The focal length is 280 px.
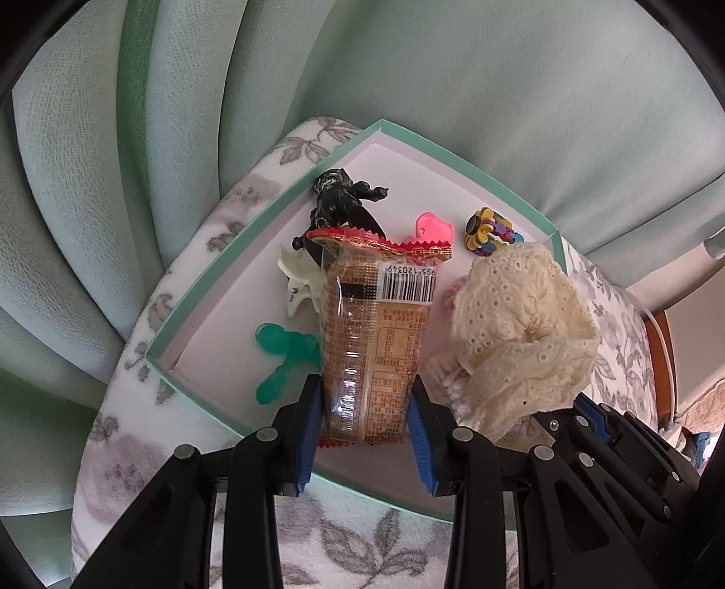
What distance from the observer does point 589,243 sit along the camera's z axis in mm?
278

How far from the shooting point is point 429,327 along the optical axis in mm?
171

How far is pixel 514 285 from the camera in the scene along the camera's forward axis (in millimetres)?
114

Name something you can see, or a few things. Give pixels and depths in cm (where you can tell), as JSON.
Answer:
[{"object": "cream lace cloth", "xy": [520, 335]}, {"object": "teal box", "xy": [206, 290], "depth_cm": 12.5}, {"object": "snack packet", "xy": [375, 335], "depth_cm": 10.0}, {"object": "white clip", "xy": [301, 276], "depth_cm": 12.7}]

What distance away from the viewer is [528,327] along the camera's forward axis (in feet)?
0.369

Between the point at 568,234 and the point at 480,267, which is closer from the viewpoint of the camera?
the point at 480,267

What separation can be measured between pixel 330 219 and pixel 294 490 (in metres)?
0.122

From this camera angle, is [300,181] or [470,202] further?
[470,202]

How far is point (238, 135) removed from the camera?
15.4 centimetres

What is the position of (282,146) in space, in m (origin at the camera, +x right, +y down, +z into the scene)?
(-0.072, -0.152, 0.218)

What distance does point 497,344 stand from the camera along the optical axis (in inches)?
4.48

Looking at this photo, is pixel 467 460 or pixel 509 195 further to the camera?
pixel 509 195

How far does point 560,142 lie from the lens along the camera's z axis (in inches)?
7.51

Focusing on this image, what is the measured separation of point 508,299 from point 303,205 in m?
0.150

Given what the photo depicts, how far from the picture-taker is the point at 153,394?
11.0cm

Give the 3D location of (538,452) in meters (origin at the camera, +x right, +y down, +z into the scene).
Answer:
(0.053, 0.043, 0.063)

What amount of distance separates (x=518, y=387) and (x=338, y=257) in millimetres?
89
